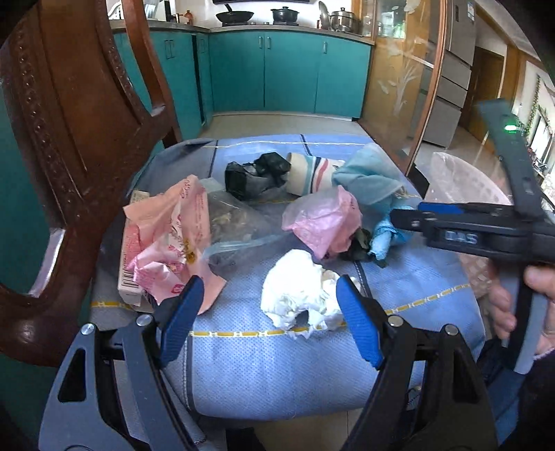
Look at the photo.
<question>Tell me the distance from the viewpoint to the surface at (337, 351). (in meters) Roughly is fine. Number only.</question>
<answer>0.14</answer>
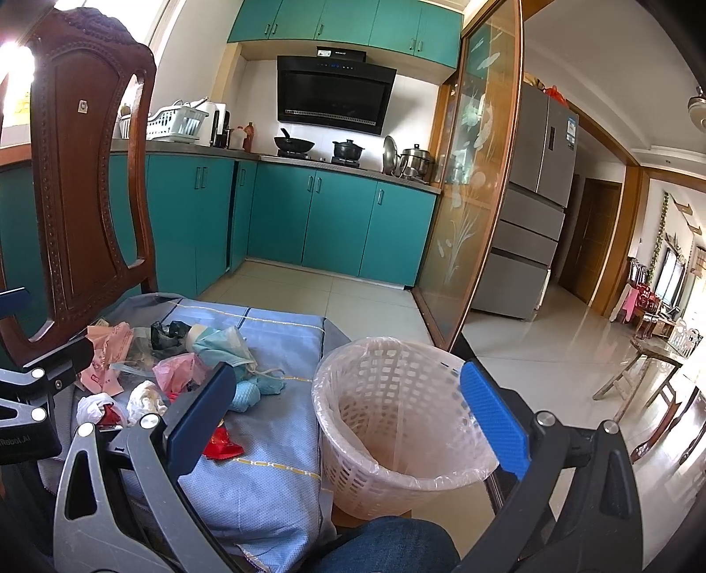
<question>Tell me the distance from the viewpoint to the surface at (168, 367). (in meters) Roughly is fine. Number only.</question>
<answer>0.26</answer>
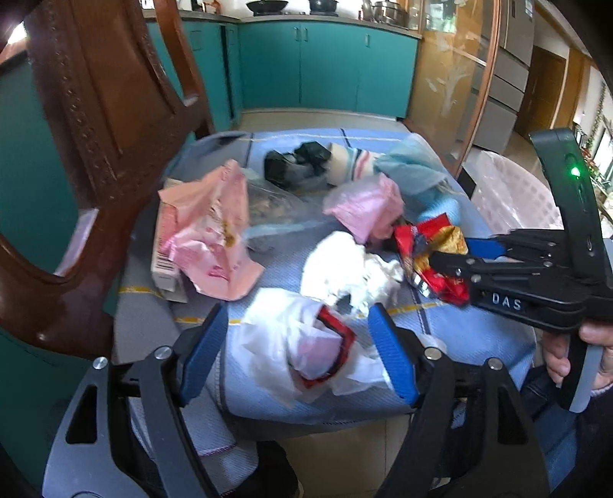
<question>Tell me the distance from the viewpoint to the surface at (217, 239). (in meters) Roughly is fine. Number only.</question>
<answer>0.18</answer>
